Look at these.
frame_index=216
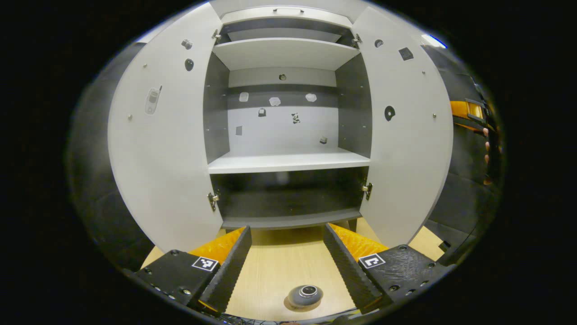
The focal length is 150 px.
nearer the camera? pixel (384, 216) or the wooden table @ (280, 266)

pixel (384, 216)

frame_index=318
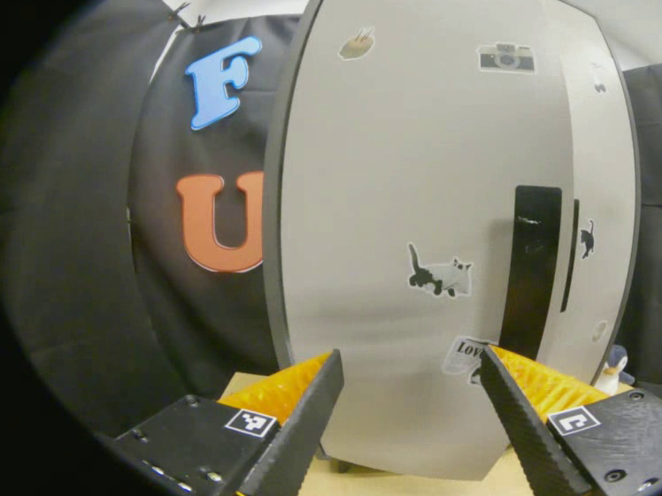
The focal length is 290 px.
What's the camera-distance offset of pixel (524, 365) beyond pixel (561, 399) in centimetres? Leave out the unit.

3

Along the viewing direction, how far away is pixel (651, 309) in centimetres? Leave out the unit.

51

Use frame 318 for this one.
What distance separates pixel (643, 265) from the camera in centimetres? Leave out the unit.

53

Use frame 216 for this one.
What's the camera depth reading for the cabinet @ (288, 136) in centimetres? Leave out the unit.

60

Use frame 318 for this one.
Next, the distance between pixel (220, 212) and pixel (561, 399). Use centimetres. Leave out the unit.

89

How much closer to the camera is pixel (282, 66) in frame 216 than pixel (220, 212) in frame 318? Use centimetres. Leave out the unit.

33

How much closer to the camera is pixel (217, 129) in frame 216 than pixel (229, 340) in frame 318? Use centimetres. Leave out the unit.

45

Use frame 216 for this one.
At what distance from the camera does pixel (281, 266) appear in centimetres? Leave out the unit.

33

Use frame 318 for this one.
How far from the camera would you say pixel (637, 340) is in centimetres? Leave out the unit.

55

